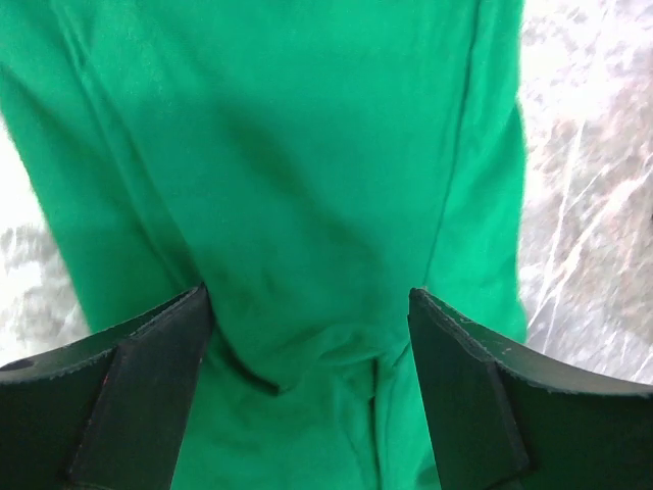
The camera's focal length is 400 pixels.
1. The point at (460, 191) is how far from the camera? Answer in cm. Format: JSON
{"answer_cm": 19.9}
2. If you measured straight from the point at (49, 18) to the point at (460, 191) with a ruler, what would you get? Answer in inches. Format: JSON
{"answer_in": 6.9}
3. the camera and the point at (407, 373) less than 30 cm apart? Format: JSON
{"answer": true}
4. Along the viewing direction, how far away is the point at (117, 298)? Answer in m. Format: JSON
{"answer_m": 0.139}
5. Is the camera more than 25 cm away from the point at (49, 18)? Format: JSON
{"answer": false}
